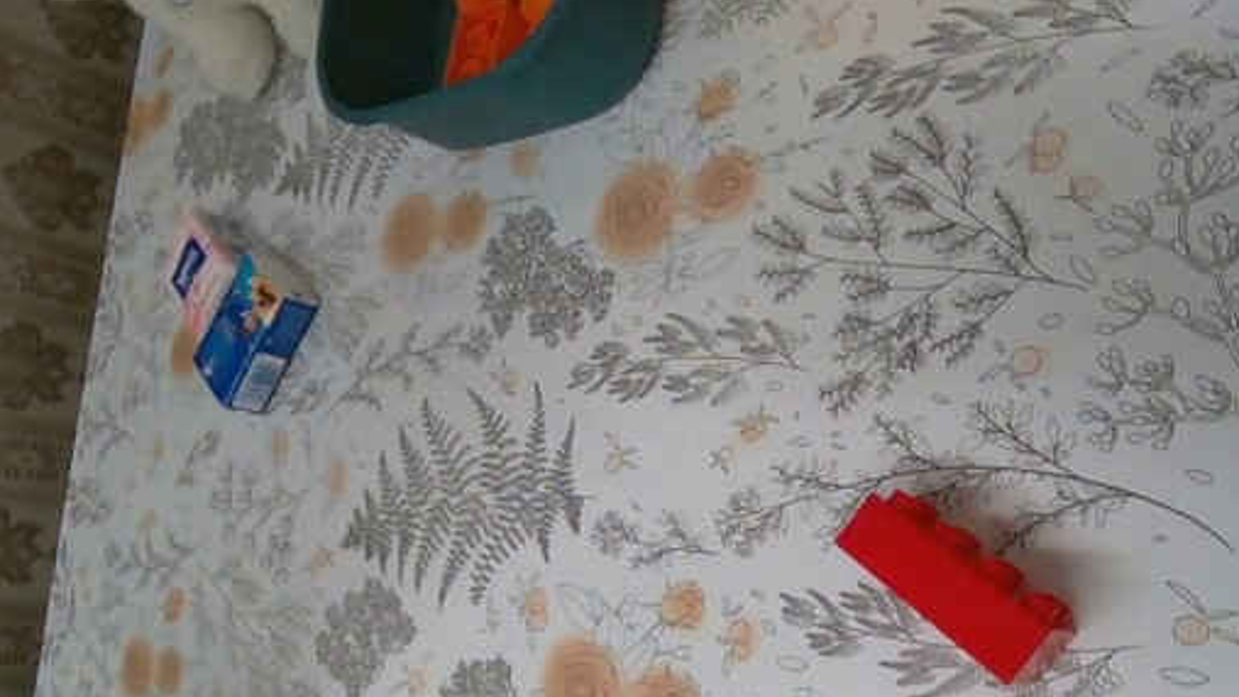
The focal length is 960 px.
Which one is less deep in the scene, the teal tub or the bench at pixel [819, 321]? The bench.
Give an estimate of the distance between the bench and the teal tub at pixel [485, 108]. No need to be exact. That's roughly 7 inches.
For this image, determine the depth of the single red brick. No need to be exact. That's 10 inches.
